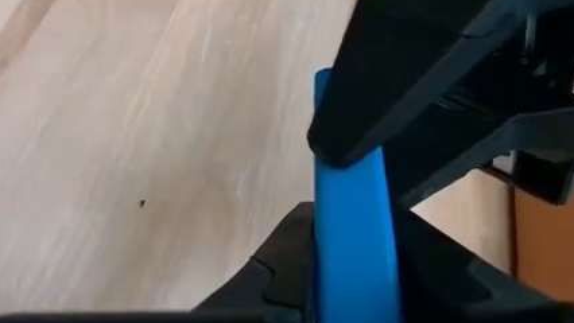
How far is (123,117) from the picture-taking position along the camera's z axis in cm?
19.7

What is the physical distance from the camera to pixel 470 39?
3.48 inches

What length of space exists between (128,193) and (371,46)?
0.437 ft

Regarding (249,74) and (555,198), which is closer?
(555,198)

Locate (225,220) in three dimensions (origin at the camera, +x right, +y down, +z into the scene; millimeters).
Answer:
(-29, 28, 209)

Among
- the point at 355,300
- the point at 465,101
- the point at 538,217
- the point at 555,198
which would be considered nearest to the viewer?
the point at 355,300

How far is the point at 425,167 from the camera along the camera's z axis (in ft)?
0.38

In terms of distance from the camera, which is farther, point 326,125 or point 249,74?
point 249,74

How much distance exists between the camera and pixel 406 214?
0.10m

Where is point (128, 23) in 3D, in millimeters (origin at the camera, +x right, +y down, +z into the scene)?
(-77, -68, 213)

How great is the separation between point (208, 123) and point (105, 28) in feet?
0.21

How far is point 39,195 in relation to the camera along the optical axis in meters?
0.17

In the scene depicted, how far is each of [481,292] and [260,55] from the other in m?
0.21

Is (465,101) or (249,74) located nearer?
(465,101)

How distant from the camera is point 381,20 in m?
0.10

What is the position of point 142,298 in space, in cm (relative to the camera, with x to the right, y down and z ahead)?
(-5.8, 5.5, 18.0)

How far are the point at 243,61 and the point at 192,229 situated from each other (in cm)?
9.9

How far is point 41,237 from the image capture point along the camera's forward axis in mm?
167

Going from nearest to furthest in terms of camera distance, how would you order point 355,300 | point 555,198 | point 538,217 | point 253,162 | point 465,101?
point 355,300 < point 465,101 < point 555,198 < point 253,162 < point 538,217

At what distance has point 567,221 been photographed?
0.932 ft

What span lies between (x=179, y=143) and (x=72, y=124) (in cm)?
4.6

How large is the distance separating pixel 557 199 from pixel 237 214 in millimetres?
136

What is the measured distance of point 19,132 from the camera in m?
0.17
